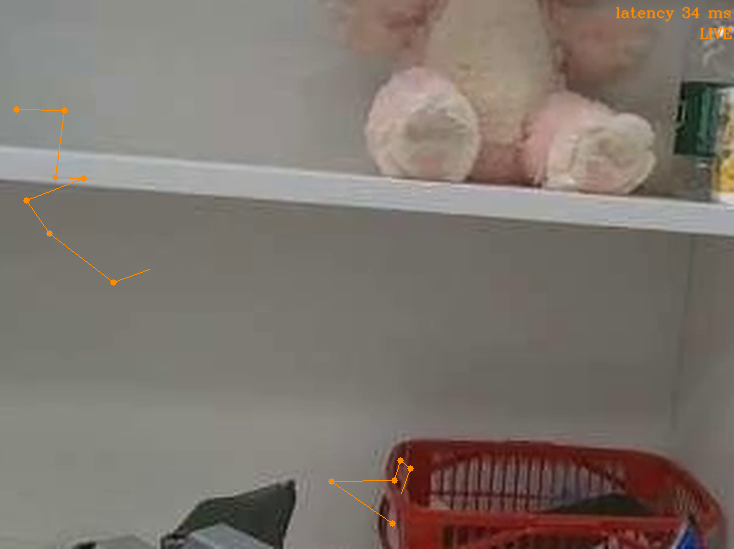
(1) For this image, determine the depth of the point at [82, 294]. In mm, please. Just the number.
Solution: 856
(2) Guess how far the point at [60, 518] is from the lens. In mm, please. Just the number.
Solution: 880
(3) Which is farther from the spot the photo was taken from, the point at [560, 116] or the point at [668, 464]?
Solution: point at [668, 464]
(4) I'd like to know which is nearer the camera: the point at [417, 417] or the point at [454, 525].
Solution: point at [454, 525]
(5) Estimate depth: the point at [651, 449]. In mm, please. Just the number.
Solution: 857
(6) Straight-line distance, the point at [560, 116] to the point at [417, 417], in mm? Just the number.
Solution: 326
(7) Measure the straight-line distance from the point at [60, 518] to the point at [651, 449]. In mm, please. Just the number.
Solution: 530
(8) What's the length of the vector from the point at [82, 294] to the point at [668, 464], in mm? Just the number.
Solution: 527
